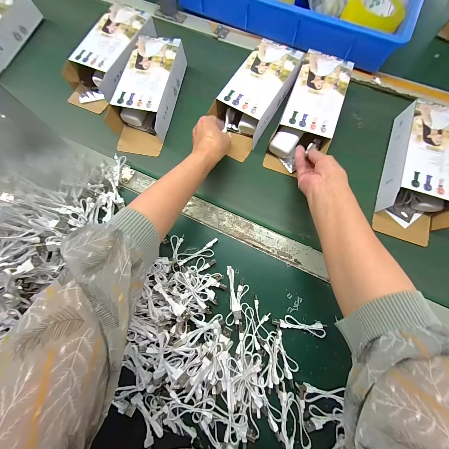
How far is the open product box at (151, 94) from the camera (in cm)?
42.3
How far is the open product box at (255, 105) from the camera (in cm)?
40.5
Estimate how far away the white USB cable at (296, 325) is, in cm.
30.8
